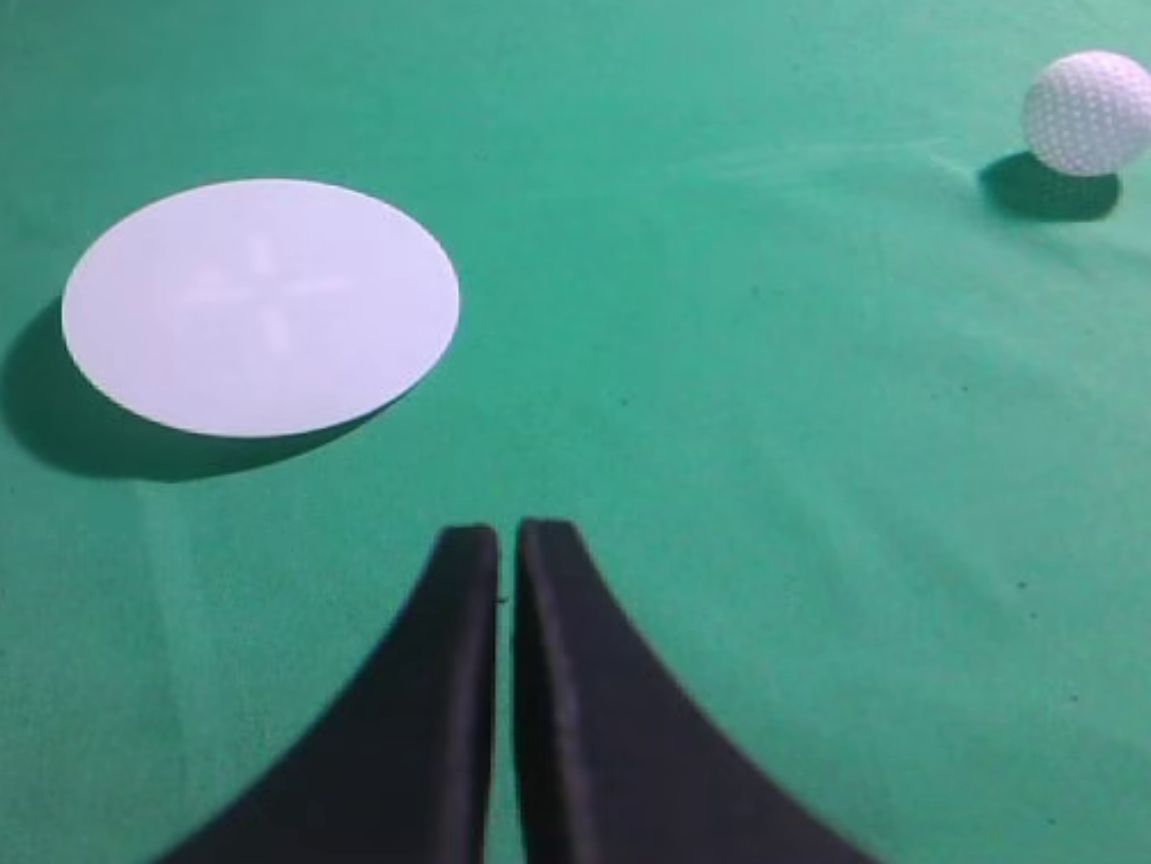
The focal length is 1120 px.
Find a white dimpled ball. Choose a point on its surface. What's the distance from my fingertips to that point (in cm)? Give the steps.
Where the fingertips would meet: pixel (512, 609), depth: about 12.0 cm
White dimpled ball: pixel (1094, 108), depth: about 34.7 cm
Forward = object depth - fingertip depth = 34.7 - 12.0 = 22.7 cm
Right of the fingertips: about 18.2 cm
Down from the fingertips: about -9.4 cm
Distance = sqrt(forward^2 + right^2 + down^2) = sqrt(22.7^2 + 18.2^2 + (-9.4)^2) = 30.6 cm
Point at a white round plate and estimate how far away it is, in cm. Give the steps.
Pixel: (264, 305)
Edges: (63, 308), (457, 308)
Span in pixels = 457 - 63 = 394 px
True span: about 11.6 cm
Distance from the camera = focal length * true span / span in pixels = 1120 * 11.6 / 394 = 33.0 cm
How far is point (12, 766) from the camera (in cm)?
24.2
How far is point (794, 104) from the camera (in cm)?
42.4
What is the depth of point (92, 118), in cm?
45.4
